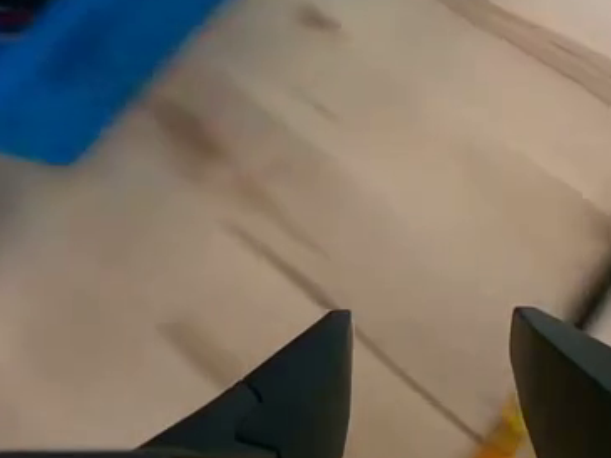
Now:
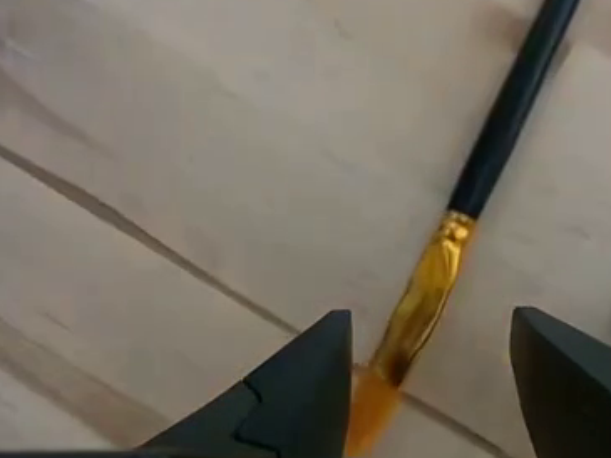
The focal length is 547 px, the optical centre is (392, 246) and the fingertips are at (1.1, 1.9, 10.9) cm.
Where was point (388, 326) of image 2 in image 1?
[505, 415]
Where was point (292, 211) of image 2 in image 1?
[450, 323]
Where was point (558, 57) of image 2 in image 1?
out of view
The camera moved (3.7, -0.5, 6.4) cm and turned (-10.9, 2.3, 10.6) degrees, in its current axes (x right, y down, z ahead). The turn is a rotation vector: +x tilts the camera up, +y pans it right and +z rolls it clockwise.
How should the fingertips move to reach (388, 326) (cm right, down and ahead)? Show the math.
Same point in image 1: (505, 415)
Lens distortion: small
With the camera's turn undone = (505, 415) rotated by (10.9, -2.3, -10.6) degrees = (497, 285)
Shift in x = 497 - 388 = 109 px
Pixels from centre = 497 - 392 = 105 px
Depth = (focal length * move right - pixels from centre * move ahead) / shift = (547 * 3.7 - 105 * 6.4) / 109 = (2023.9 - 672) / 109 = 1351.9 / 109 = 12.4 cm
Right of the camera = (x - centre x) * depth / focal length = (388 - 392) * 12.4 / 547 = -0.1 cm
Down from the camera = (y - centre y) * depth / focal length = (326 - 246) * 12.4 / 547 = 1.8 cm
Offset = (right, down, depth) - fingertips = (-0.1, 1.8, 12.4) - (1.1, 1.9, 10.9) = (-1.2, -0.1, 1.5) cm
Between the fingers? maybe
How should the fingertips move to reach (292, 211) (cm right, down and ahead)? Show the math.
Same point in image 1: (450, 323)
Lens distortion: small
With the camera's turn undone = (450, 323) rotated by (10.9, -2.3, -10.6) degrees = (431, 209)
Shift in x = 431 - 292 = 139 px
Pixels from centre = 431 - 392 = 39 px
Depth = (focal length * move right - pixels from centre * move ahead) / shift = (547 * 3.7 - 39 * 6.4) / 139 = (2023.9 - 249.6) / 139 = 1774.3 / 139 = 12.8 cm
Right of the camera = (x - centre x) * depth / focal length = (292 - 392) * 12.8 / 547 = -2.3 cm
Down from the camera = (y - centre y) * depth / focal length = (211 - 246) * 12.8 / 547 = -0.8 cm
Offset = (right, down, depth) - fingertips = (-2.3, -0.8, 12.8) - (1.1, 1.9, 10.9) = (-3.4, -2.7, 1.9) cm
Between the fingers? no
